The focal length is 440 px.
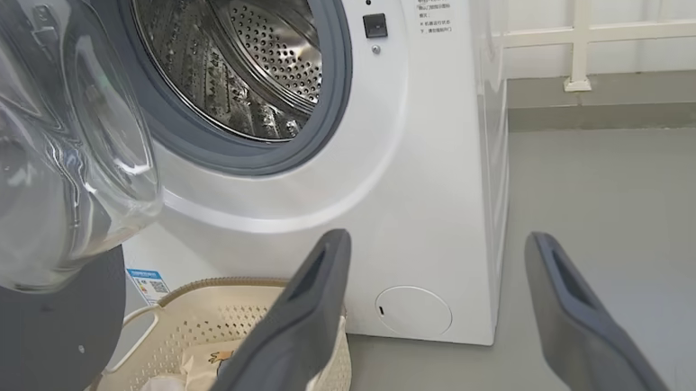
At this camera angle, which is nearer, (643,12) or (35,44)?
(35,44)

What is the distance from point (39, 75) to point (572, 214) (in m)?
0.815

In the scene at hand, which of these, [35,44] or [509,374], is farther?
[509,374]

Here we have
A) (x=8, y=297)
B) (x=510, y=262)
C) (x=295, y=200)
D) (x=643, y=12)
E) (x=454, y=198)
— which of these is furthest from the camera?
(x=643, y=12)

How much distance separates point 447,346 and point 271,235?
11.65 inches

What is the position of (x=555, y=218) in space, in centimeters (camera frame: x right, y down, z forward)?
(39.9, 4.7, 81.8)

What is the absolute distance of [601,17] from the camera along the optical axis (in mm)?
1040

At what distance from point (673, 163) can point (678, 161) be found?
0.014 metres

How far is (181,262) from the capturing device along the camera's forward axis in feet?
2.342

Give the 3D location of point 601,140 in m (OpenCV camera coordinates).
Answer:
(0.629, -0.135, 1.022)

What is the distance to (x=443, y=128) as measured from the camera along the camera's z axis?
1.422 feet

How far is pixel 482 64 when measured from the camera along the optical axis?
0.422m

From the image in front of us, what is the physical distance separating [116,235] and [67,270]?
0.037 m

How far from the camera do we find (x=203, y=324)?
2.288 feet

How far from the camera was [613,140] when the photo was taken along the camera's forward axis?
1009 millimetres

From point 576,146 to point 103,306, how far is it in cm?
100.6

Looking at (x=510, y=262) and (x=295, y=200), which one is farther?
(x=510, y=262)

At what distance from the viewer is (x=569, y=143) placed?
1049mm

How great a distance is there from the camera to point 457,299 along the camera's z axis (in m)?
0.561

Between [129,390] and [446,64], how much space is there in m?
0.548

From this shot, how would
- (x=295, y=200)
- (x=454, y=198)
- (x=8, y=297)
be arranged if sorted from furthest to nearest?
(x=295, y=200) > (x=454, y=198) > (x=8, y=297)

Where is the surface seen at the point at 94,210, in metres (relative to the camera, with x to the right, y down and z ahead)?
(-0.176, 0.010, 0.345)

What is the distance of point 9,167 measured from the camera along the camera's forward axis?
309mm
